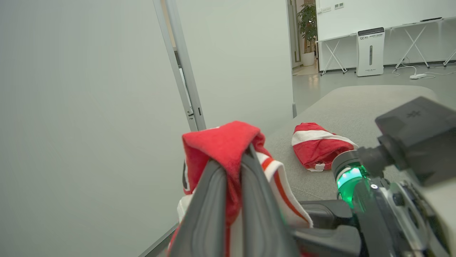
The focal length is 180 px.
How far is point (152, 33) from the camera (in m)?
0.59
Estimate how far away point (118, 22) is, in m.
0.51
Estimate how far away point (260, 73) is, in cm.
106.4
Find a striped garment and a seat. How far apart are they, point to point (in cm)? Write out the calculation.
Striped garment: at (317, 145), depth ≈ 43.2 cm
Seat: at (356, 107), depth ≈ 73.7 cm
Gap in the image plane ≈ 35.0 cm
Depth gap = 73.7 - 43.2 = 30.5 cm
Distance = √(gap in the image plane² + depth gap²) = √(35.0² + 30.5²) = 46.4 cm
